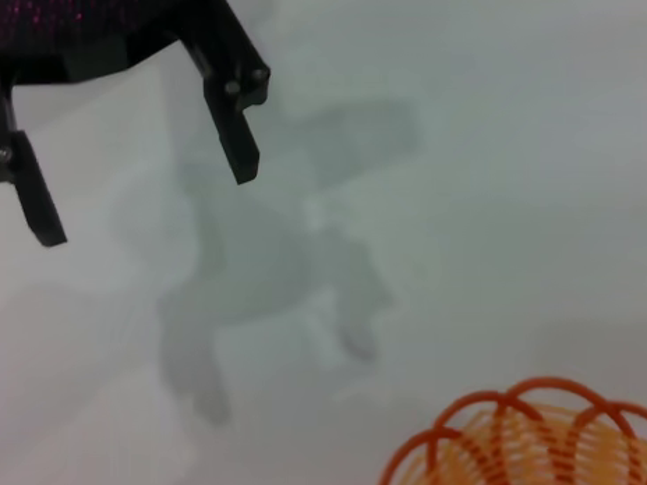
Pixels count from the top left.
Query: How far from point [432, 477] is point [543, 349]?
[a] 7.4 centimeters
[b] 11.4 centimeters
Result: a
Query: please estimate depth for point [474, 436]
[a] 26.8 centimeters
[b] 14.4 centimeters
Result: a
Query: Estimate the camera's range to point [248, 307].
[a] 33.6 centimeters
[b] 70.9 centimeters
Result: a
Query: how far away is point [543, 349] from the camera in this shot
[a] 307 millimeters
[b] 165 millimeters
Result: a
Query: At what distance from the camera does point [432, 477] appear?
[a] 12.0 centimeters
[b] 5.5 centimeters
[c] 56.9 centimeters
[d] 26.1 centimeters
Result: d
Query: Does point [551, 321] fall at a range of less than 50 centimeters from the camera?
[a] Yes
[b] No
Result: a
